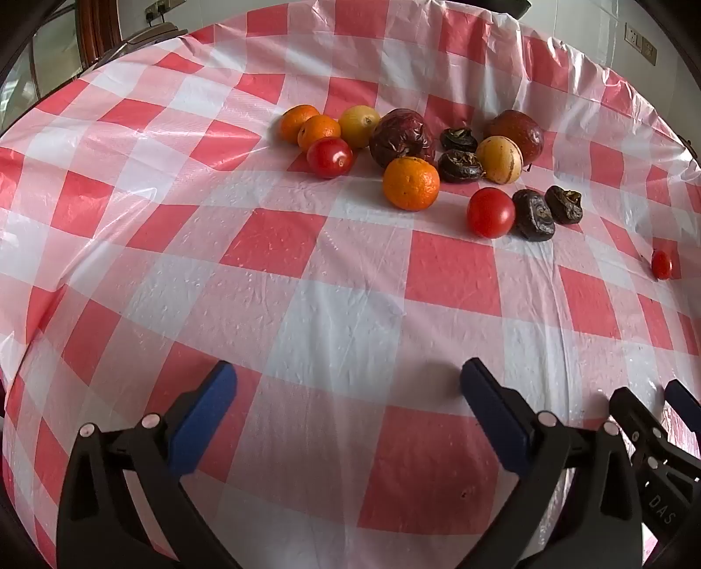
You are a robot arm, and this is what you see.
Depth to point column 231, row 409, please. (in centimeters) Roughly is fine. 11 centimetres
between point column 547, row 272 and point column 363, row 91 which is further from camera point column 363, row 91
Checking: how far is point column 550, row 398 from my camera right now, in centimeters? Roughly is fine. 10 centimetres
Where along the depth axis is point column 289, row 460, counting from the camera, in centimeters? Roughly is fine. 9 centimetres
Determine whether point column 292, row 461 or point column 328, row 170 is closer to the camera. point column 292, row 461
